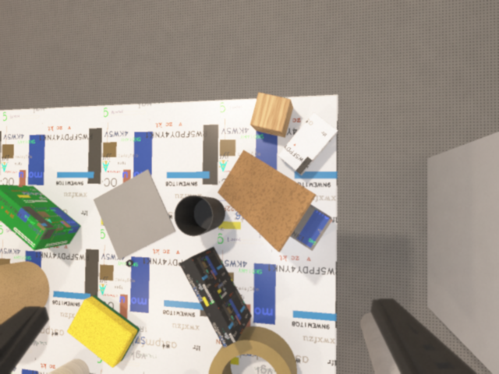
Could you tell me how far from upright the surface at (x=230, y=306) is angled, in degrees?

~0 deg

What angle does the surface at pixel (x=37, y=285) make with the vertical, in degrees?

~2 deg

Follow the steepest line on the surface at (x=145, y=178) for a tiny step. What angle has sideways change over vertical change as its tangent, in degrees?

~89 deg

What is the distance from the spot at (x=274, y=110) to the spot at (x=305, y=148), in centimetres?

~6.3 centimeters

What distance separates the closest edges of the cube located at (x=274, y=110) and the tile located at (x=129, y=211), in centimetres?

~17.2 centimeters

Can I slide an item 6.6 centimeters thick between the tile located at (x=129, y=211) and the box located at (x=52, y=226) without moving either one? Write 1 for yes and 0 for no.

0

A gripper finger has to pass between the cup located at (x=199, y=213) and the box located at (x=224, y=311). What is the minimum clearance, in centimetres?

~2.2 centimeters

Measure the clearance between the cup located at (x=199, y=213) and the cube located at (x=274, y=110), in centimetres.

~11.1 centimeters

